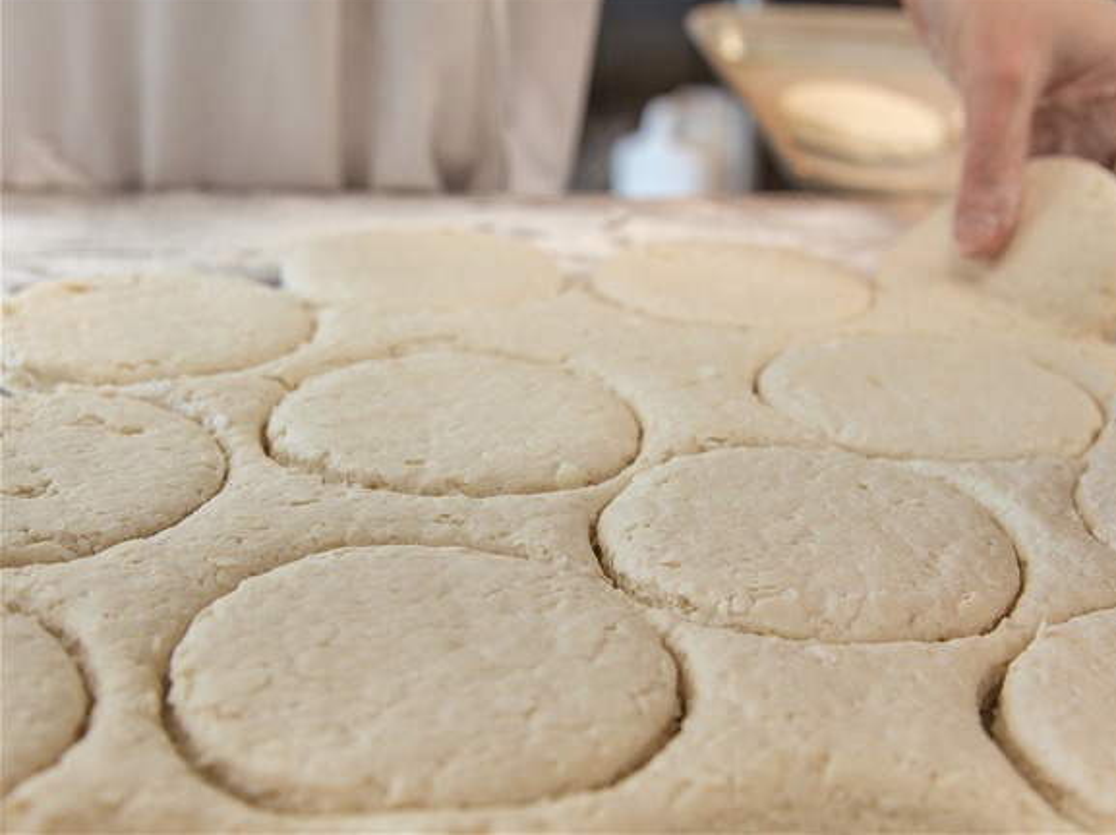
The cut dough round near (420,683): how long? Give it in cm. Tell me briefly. It measures roughly 7.5 cm.
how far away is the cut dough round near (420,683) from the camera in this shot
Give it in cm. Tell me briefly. The depth is 26.1 cm.
